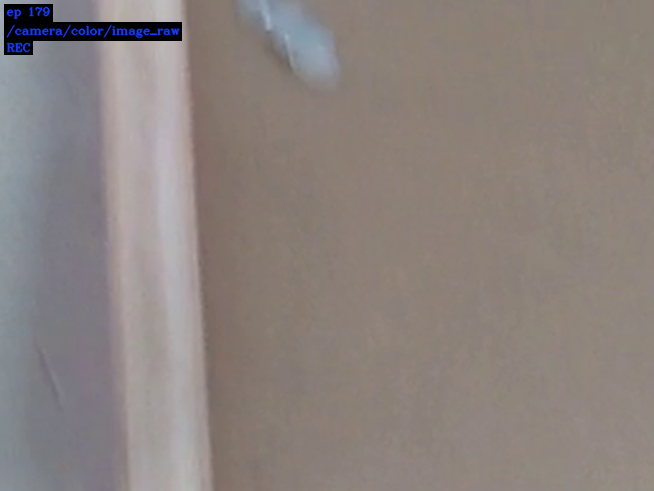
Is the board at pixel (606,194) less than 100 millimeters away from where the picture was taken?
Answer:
no
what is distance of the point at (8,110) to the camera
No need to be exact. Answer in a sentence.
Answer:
The point at (8,110) lies at roughly 187 millimeters from the camera.
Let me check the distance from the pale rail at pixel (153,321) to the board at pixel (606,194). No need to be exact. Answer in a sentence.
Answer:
Measured in 3D, the distance from the pale rail at pixel (153,321) to the board at pixel (606,194) is 92 millimeters.
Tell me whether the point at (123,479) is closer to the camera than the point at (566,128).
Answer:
yes
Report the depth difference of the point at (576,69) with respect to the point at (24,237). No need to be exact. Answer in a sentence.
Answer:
Relative to the camera, the point at (576,69) is deeper than the point at (24,237) by 28 millimeters.
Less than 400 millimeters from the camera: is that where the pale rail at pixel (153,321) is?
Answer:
yes
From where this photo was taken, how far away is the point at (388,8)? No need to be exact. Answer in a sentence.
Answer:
The point at (388,8) has a depth from the camera of 205 millimeters.
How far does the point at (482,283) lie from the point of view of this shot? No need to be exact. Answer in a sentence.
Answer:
From where the picture was taken, the point at (482,283) is about 195 millimeters away.
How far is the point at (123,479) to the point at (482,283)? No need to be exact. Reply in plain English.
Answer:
Straight-line distance, the point at (123,479) to the point at (482,283): 77 millimeters.
